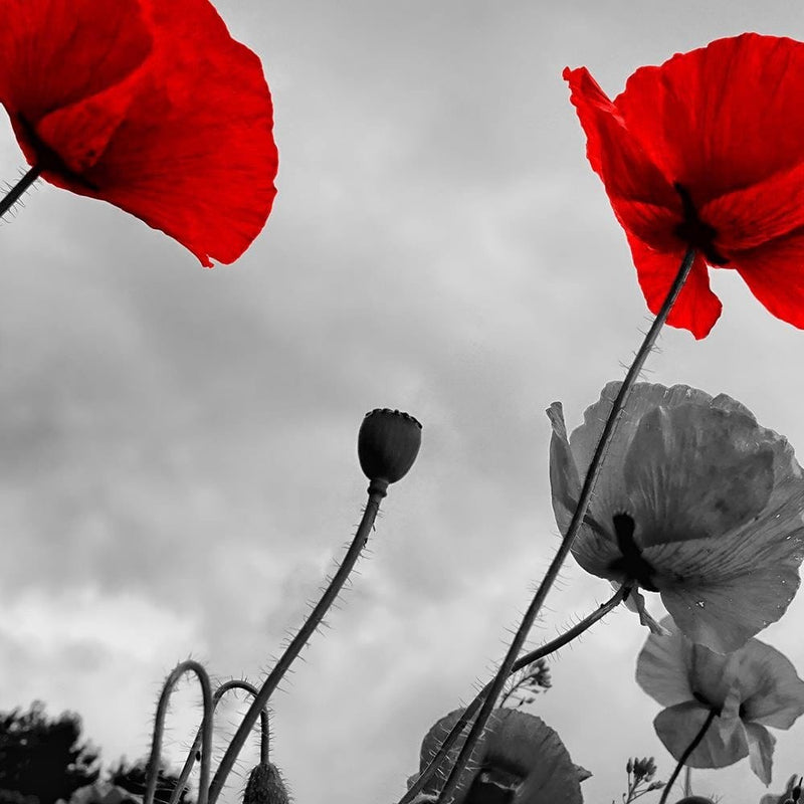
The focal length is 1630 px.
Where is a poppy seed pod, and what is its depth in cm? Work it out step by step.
Pixel: (387, 446)
Opposite edges: (377, 492), (395, 410)
Size in the image = √((395 - 377)² + (492 - 410)²) = 84 px
Real size ≈ 1.6 cm
Distance from the camera = focal length · real size / size in the image = 1630 · 1.6 / 84 = 31.0 cm
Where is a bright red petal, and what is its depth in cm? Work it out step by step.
Pixel: (624, 164)
Opposite edges: (570, 69), (666, 246)
Size in the image = √((666 - 570)² + (246 - 69)²) = 201 px
Real size ≈ 4.2 cm
Distance from the camera = focal length · real size / size in the image = 1630 · 4.2 / 201 = 34.1 cm
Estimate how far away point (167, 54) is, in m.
0.30
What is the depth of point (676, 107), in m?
0.34
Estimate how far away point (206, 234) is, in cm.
31.7
